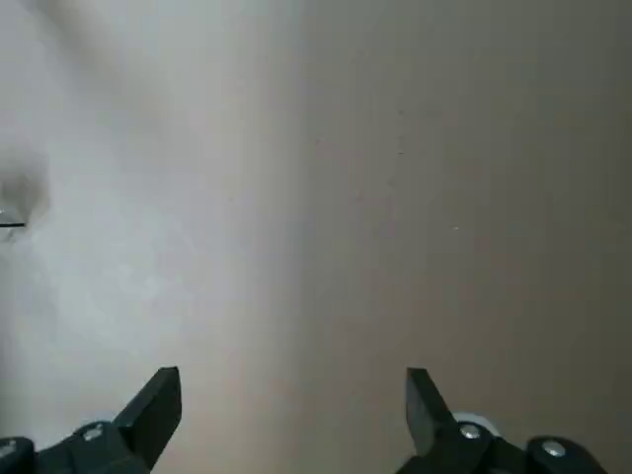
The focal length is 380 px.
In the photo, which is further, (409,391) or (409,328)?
(409,328)

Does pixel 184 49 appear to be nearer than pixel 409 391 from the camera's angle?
No

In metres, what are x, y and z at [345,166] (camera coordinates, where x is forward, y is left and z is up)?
(0.550, -0.040, 0.104)

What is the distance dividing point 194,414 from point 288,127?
1.611 feet

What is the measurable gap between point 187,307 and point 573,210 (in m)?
0.588

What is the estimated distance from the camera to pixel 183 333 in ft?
2.021

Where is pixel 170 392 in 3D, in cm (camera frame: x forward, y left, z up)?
(13.0, 5.0, -5.3)

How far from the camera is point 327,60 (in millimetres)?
530

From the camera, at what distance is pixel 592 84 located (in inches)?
19.70

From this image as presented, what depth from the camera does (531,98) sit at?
0.510m

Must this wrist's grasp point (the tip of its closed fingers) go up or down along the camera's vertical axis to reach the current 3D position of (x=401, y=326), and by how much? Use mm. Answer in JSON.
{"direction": "down", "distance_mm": 78}

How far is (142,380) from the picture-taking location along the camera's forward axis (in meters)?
0.637

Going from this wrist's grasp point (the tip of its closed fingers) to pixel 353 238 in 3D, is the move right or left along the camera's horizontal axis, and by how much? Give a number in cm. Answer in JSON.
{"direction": "right", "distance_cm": 6.1}

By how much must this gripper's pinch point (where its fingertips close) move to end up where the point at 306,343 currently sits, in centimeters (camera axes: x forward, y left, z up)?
(44.1, 0.8, -10.9)

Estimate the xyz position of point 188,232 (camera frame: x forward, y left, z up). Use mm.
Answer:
(589, 199, 9)

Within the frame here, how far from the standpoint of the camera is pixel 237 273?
591 mm

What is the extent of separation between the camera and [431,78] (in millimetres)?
520

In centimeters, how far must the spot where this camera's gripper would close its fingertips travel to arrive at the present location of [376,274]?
42.4

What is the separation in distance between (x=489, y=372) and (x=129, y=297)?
57.5 cm

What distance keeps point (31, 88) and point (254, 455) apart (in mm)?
682

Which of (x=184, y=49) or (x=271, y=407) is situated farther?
(x=271, y=407)

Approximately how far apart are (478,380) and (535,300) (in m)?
0.148

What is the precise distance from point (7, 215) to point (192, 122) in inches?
13.74

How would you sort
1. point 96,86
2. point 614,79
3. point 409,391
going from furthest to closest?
point 96,86
point 614,79
point 409,391

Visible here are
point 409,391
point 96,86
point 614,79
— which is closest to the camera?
point 409,391

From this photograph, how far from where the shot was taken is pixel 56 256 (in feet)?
2.027

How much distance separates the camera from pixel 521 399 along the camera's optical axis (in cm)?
57.5
